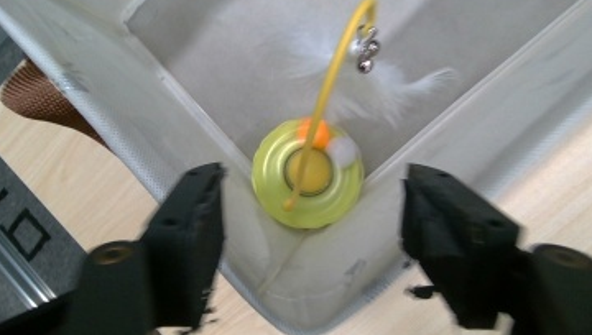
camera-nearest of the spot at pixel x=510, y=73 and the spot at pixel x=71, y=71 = The spot at pixel x=71, y=71.
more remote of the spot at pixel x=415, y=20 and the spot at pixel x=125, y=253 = The spot at pixel x=415, y=20.
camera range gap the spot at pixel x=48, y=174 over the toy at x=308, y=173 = 0.070 m.
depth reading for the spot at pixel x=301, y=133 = 0.281 m.
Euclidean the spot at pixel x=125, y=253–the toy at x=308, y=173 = 0.217 m.
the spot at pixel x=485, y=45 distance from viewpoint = 0.309 m.
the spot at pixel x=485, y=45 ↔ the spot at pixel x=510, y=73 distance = 0.031 m.
